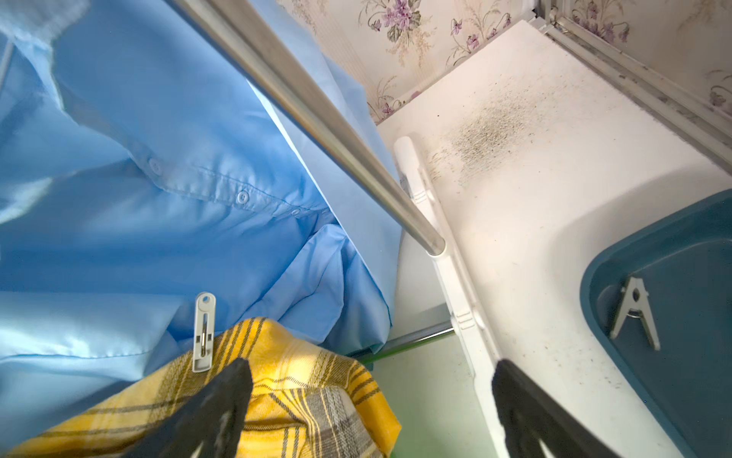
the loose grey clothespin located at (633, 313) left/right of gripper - right
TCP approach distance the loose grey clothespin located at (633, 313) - 4.4 inches
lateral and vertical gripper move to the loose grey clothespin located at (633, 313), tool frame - 9.2 inches to the right / 3.0 inches down
